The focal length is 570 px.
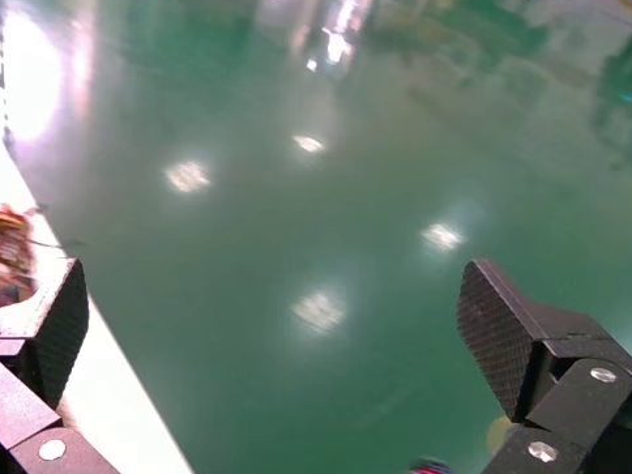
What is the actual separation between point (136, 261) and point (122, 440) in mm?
1180

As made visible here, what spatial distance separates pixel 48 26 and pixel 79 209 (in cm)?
145.3

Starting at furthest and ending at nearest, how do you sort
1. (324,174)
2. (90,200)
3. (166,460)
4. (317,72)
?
(317,72) > (324,174) > (90,200) > (166,460)

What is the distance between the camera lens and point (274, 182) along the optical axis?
7.266 feet

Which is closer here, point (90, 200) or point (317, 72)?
point (90, 200)

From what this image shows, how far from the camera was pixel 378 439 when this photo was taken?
1.49 m

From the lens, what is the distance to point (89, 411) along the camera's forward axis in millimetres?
576

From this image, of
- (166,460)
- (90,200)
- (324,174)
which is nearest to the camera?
(166,460)

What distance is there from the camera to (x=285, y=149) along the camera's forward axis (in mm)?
2429

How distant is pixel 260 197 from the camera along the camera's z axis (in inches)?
83.45

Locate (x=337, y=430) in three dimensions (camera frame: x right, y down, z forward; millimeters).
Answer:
(49, 493, 1470)

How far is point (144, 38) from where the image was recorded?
2889mm

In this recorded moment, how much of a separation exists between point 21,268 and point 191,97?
226.8cm

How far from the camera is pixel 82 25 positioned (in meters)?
2.83

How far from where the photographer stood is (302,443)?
140.5cm

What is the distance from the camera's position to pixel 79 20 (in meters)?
2.87

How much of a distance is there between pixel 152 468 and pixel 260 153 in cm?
188.5

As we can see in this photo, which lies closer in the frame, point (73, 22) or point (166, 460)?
point (166, 460)

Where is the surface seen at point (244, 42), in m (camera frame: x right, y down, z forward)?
(-0.406, -1.089, 3.163)

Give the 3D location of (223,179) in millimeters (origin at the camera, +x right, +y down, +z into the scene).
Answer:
(-355, -218, 2139)

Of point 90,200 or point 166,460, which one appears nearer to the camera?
point 166,460

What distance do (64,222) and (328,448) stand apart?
1046 mm

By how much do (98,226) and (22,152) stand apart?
48.5 centimetres
